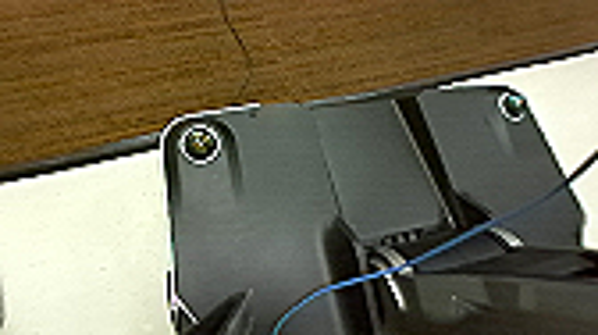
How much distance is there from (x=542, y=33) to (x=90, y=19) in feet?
4.18

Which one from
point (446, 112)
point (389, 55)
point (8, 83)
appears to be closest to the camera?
point (446, 112)

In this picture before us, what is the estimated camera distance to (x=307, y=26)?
85.2 centimetres

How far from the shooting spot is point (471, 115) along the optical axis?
1.837 ft

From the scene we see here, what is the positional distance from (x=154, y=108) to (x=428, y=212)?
23.73 inches

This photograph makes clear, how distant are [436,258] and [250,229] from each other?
223 millimetres

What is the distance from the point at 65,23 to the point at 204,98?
34.7cm

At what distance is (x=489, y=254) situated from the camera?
0.36 m

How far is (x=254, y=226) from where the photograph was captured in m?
0.42

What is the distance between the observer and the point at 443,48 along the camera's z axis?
93.5 centimetres

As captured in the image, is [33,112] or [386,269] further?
[33,112]

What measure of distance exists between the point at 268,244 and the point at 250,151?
0.430 feet

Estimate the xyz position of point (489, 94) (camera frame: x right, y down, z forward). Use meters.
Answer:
(0.345, -0.133, 0.584)

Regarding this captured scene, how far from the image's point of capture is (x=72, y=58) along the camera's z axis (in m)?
0.71

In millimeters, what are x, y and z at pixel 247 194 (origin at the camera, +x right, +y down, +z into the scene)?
(-69, 36, 436)

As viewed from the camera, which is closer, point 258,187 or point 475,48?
point 258,187

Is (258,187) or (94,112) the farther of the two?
(94,112)

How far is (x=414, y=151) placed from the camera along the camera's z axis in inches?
21.55

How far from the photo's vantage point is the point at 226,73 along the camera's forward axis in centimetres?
77.3

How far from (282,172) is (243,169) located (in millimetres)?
54

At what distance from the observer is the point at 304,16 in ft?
2.84

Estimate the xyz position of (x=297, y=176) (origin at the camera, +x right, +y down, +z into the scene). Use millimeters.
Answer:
(-2, 12, 455)

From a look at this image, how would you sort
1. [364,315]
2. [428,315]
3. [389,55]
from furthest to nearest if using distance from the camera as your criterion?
[389,55], [364,315], [428,315]
